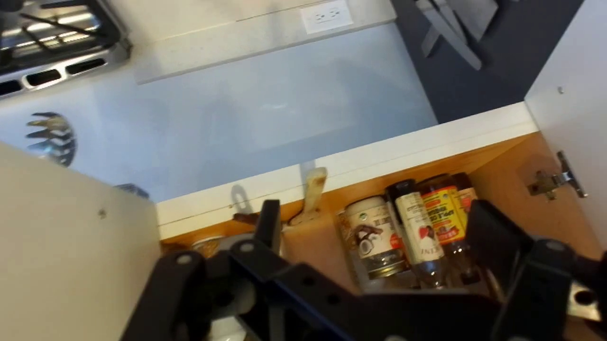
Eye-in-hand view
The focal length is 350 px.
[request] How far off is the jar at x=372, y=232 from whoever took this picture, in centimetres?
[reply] About 60.6 cm.
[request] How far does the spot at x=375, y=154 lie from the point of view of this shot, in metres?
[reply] 0.495 m from the camera.
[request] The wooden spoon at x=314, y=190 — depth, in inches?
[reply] I'd estimate 16.7 in.
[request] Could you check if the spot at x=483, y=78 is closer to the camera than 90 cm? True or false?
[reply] True
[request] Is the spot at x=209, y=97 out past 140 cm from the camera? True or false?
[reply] False
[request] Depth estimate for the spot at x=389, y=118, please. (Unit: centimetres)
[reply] Roughly 85.9 cm from the viewpoint.
